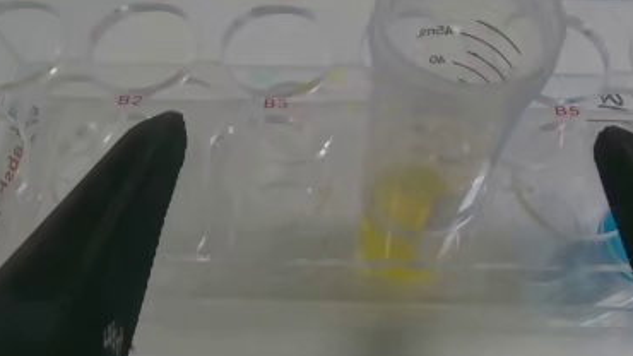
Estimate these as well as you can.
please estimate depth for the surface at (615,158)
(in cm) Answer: Approximately 10.5 cm.
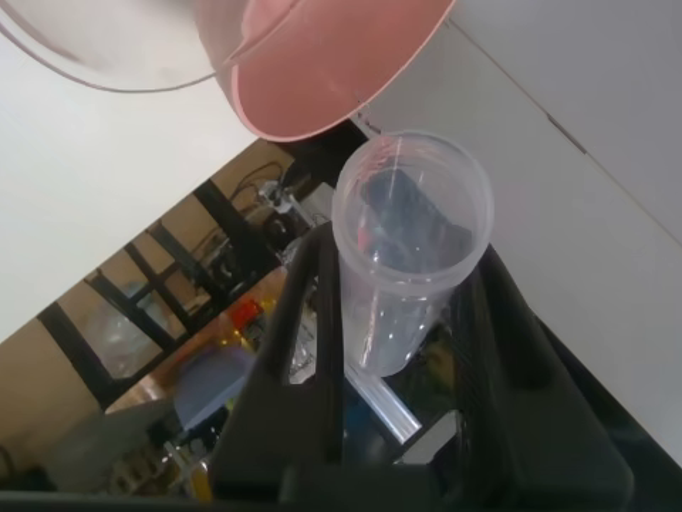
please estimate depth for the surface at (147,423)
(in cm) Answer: Approximately 351.4 cm.
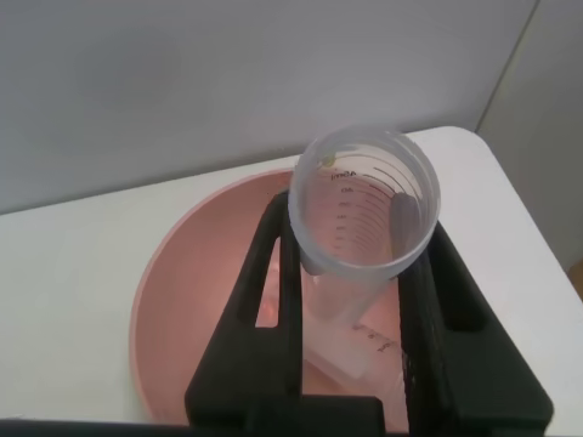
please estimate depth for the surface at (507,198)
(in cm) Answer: Approximately 27.7 cm.
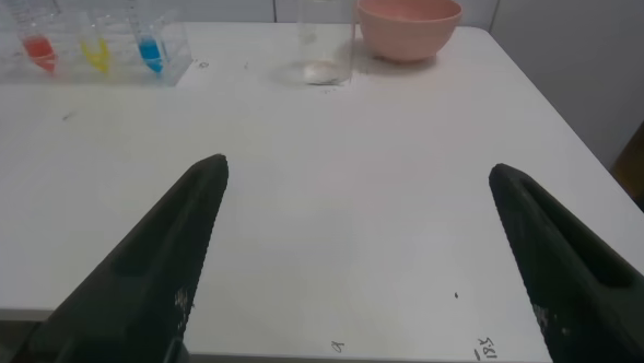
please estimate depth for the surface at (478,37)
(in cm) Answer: Approximately 61.0 cm.
